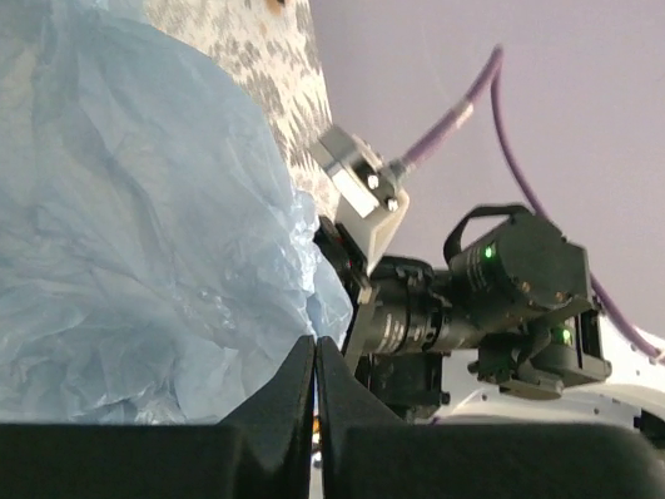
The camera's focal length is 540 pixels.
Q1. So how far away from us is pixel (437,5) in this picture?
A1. Somewhere near 72.5 cm.

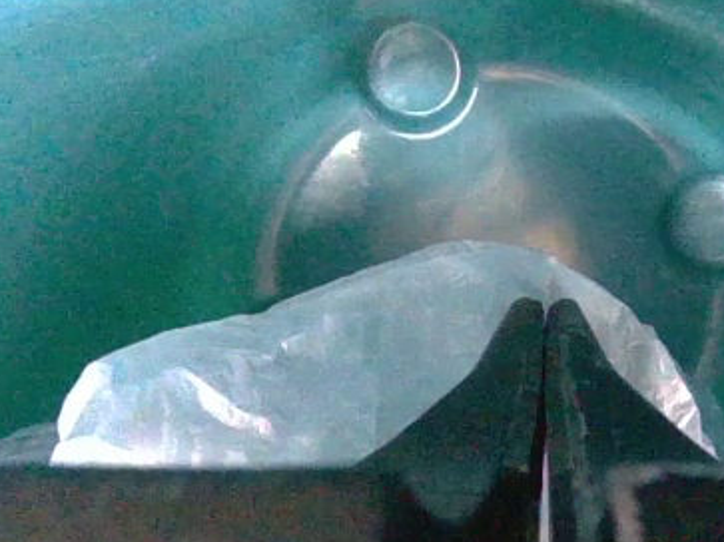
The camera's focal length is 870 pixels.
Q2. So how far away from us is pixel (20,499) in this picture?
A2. Somewhere near 3.8 cm.

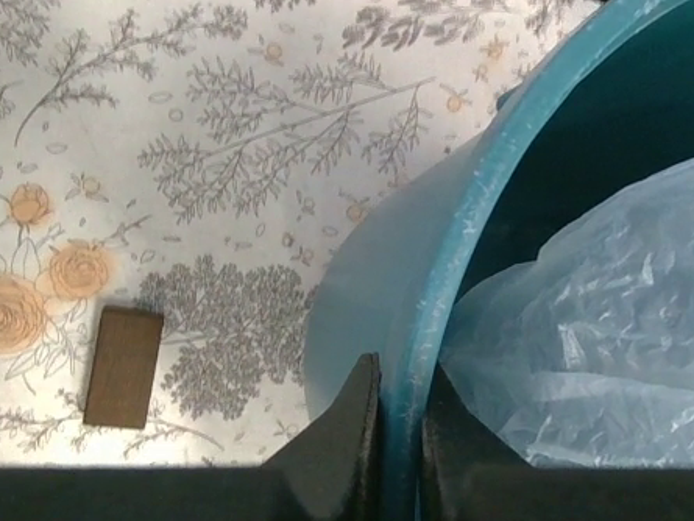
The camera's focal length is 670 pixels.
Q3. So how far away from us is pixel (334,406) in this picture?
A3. Somewhere near 10.8 cm.

